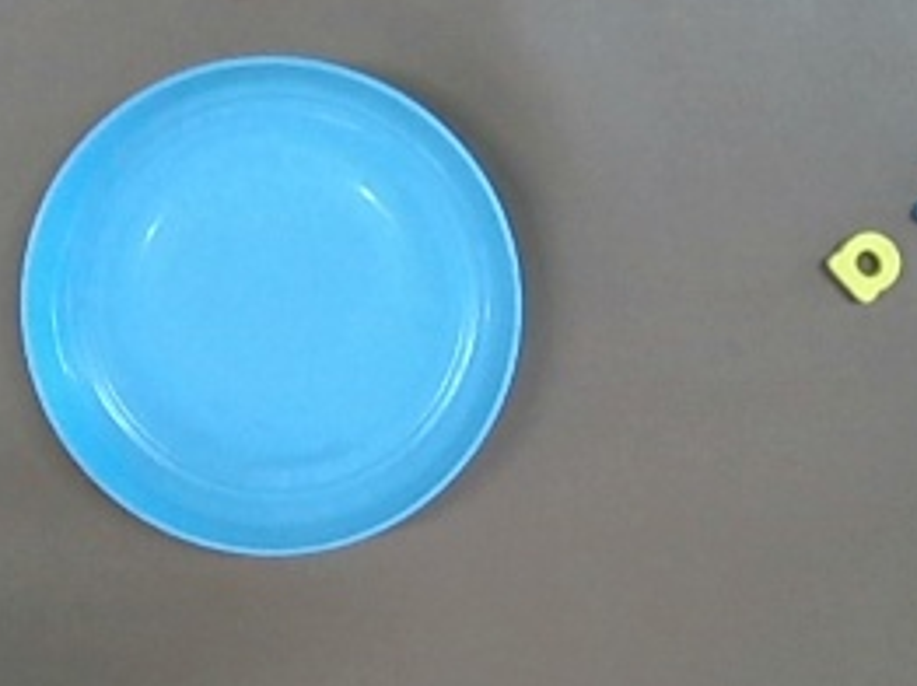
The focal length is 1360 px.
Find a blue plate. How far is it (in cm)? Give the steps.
Pixel: (267, 264)
Opposite edges: (22, 306), (519, 306)
Size in the image = 519 − 22 = 497 px
Real size ≈ 19.7 cm
Depth = focal length × real size ÷ size in the image = 1360 × 19.7 ÷ 497 = 53.9 cm
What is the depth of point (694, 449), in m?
0.558
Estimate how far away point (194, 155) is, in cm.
54.9
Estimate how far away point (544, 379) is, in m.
0.559
